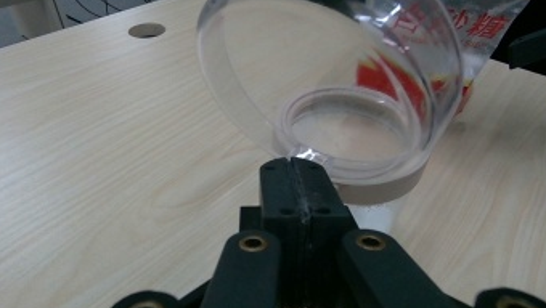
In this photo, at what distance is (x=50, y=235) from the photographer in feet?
0.738

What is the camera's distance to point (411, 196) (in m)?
0.270

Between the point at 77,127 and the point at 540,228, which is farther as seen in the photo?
the point at 77,127

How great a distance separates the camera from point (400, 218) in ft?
0.830

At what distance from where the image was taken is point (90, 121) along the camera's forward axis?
0.313 meters

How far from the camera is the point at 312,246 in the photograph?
83 millimetres

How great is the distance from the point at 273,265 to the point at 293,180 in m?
0.045

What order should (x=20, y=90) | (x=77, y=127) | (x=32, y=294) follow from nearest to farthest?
(x=32, y=294) → (x=77, y=127) → (x=20, y=90)

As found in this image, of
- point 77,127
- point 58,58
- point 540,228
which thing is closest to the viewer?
point 540,228

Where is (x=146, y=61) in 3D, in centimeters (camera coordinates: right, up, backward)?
(-14.6, 10.6, -39.9)

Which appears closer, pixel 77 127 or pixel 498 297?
pixel 498 297

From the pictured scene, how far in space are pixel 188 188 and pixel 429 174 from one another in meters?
0.195

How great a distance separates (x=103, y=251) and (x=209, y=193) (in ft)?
0.265

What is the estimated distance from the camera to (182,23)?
485 mm

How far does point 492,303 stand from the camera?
0.060 m

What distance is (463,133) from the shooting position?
333 millimetres

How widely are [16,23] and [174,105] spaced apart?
152.3 cm

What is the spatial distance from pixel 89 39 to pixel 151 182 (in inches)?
10.90

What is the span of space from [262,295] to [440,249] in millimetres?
215

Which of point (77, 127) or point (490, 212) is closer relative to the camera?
point (490, 212)

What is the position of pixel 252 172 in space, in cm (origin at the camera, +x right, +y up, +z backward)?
(-1.6, -1.5, -27.8)

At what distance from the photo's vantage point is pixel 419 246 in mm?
237

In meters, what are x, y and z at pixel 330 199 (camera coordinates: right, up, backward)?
(0.015, -0.012, -0.091)
